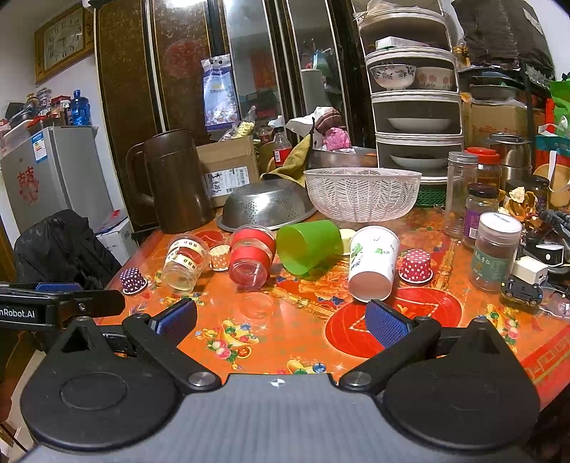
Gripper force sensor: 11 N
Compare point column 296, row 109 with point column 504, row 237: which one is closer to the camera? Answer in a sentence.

When point column 296, row 109 and point column 504, row 237 are compared by distance to the camera, the closer is point column 504, row 237.

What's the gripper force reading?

The gripper force sensor reads 11 N.

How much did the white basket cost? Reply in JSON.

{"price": null, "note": "can't tell from the photo"}

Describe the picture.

A black gripper with blue tips faces a cluttered table holding several cups, jars, a white basket and kitchenware.

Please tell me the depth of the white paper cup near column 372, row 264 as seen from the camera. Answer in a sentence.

The camera's distance to the white paper cup near column 372, row 264 comes out to 27.7 cm.

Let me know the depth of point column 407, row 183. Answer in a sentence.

The camera sees point column 407, row 183 at a depth of 40.5 cm.

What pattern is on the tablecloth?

It has colourful fruit designs and large red circles.

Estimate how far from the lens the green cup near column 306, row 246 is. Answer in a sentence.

The camera's distance to the green cup near column 306, row 246 comes out to 35.1 cm.

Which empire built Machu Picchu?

The Inca Empire

